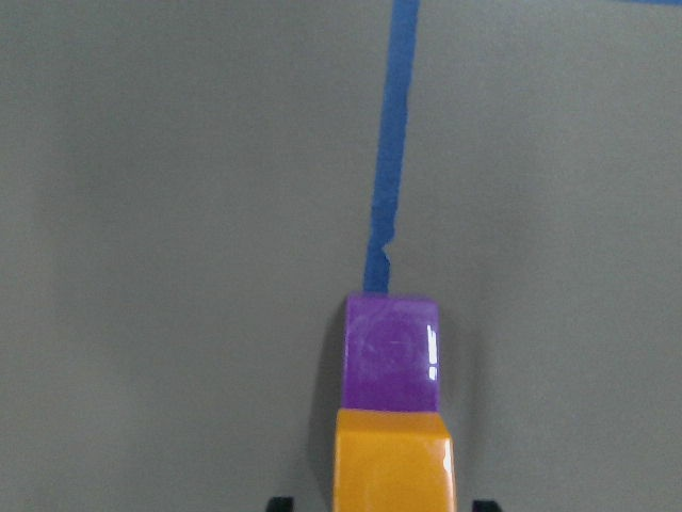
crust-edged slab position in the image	not in view
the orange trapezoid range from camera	13.3 cm
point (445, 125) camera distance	18.6 cm
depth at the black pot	not visible
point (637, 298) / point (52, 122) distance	23.4 cm
